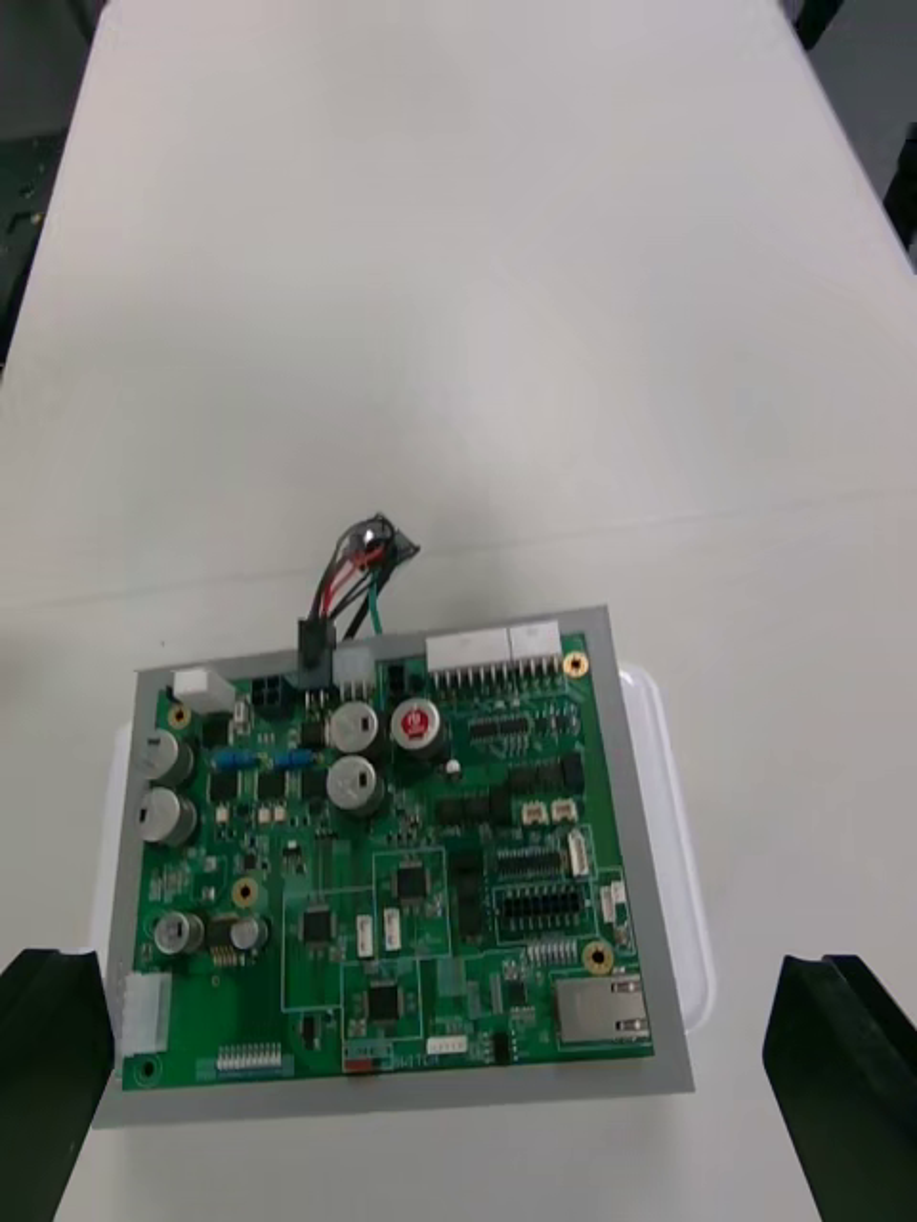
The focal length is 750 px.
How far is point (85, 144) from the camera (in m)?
0.783
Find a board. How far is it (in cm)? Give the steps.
Location: (488, 888)
Edge pixels: (142, 879), (617, 844)
Apparent span = √((617 - 142)² + (879 - 844)²) = 476 px
Real span ≈ 16.9 cm
Depth = focal length × real span / apparent span = 750 × 16.9 / 476 = 26.6 cm
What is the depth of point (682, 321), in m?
0.535
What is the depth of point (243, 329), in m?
0.611
